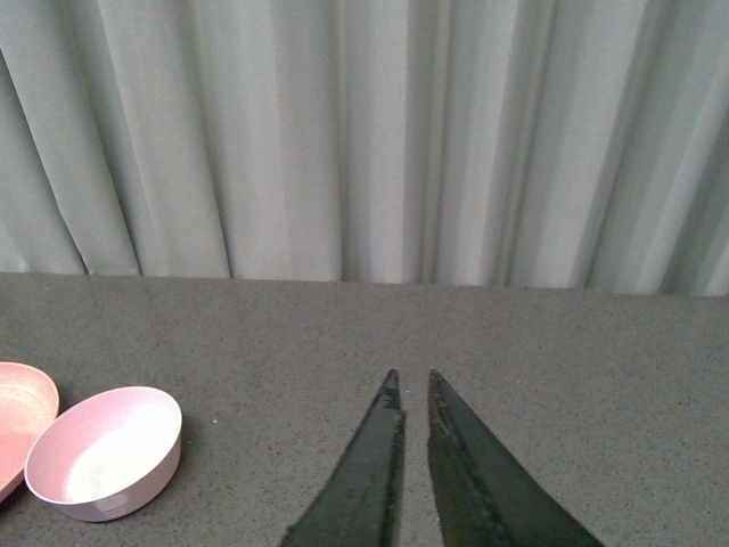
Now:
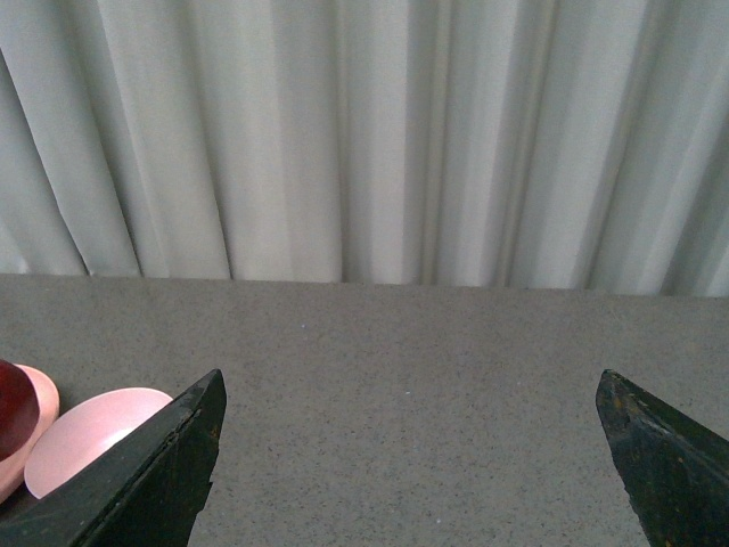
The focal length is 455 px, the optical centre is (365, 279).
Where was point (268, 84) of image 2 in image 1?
[267, 84]
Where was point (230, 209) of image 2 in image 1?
[230, 208]
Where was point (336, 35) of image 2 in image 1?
[336, 35]
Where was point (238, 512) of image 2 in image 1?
[238, 510]
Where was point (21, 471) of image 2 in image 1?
[20, 470]
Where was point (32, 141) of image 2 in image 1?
[31, 140]
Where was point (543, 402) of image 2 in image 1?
[543, 401]
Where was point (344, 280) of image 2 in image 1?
[343, 279]
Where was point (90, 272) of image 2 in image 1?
[89, 271]
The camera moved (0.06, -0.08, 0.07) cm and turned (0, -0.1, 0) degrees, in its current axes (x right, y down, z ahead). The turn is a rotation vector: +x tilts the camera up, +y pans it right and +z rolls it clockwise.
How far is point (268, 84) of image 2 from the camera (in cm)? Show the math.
In image 1: (267, 84)
Lens distortion: small
Without the rotation = (267, 84) rotated by (0, 0.1, 0) degrees = (268, 84)
Parallax in x = 268 − 268 = 0 px, too small to triangulate
Depth ≈ 55.1 cm
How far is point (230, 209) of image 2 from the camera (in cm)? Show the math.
In image 1: (230, 208)
Lens distortion: small
Without the rotation = (230, 208) rotated by (0, 0.1, 0) degrees = (231, 208)
Parallax in x = 231 − 230 = 1 px, too small to triangulate
Depth ≈ 65.8 cm
